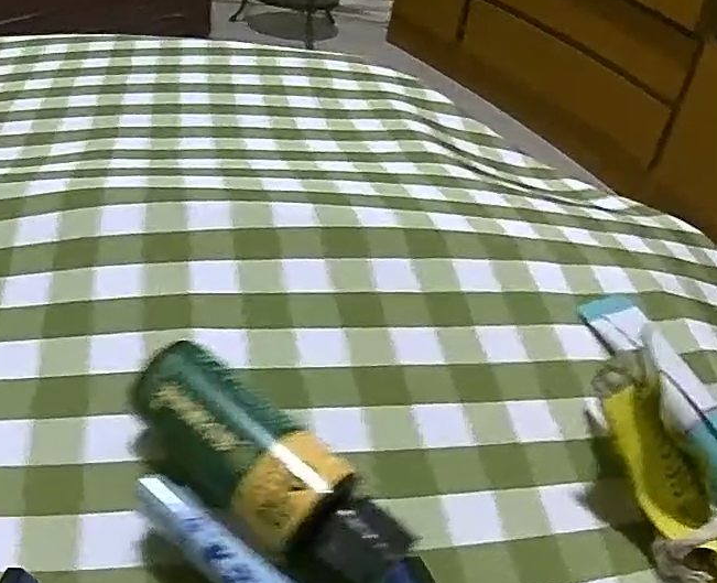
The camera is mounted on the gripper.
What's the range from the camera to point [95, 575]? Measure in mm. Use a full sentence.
Point [95, 575] has a depth from the camera of 127 mm.

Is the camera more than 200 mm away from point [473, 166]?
yes

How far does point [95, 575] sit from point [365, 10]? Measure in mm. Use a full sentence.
As the crow flies, point [365, 10] to point [95, 575] is 2324 mm.

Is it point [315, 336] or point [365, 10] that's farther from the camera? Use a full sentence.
Looking at point [315, 336] and point [365, 10], the one further back is point [365, 10].

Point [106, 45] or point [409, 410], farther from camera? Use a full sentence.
Looking at point [106, 45] and point [409, 410], the one further back is point [106, 45].

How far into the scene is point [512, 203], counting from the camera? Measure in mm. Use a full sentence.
In this image, the depth of point [512, 203] is roughly 281 mm.

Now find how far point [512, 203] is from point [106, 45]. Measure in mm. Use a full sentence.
The vector from point [106, 45] to point [512, 203] has a length of 270 mm.

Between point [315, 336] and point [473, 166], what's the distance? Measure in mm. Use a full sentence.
The straight-line distance between point [315, 336] and point [473, 166] is 164 mm.

